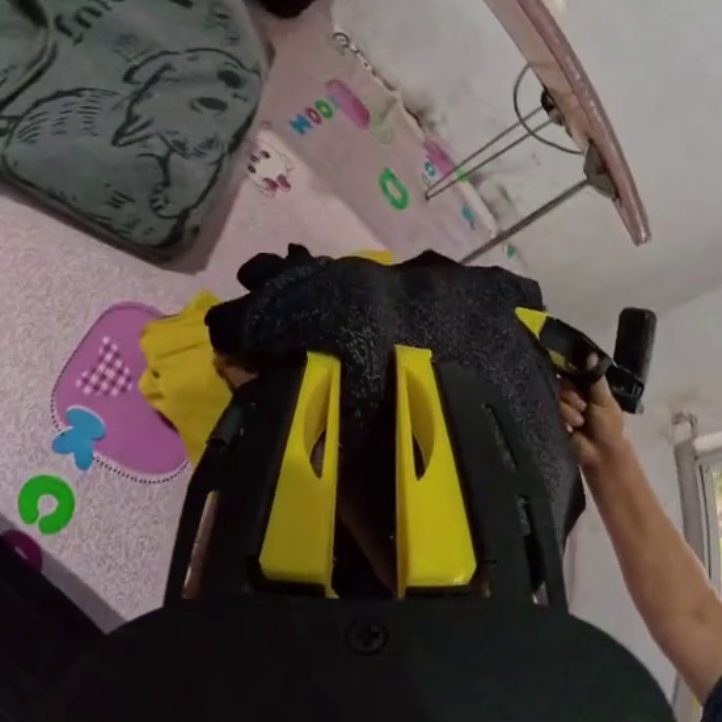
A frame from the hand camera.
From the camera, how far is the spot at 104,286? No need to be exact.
Roughly 248 millimetres from the viewpoint.
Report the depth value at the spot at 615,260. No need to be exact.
It's 1060 millimetres away.
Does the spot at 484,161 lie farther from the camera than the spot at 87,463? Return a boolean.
true
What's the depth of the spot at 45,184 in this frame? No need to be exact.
Depth: 190 millimetres.
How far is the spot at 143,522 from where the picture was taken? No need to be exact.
Around 230 millimetres.
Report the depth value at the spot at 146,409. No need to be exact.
Maybe 256 millimetres.
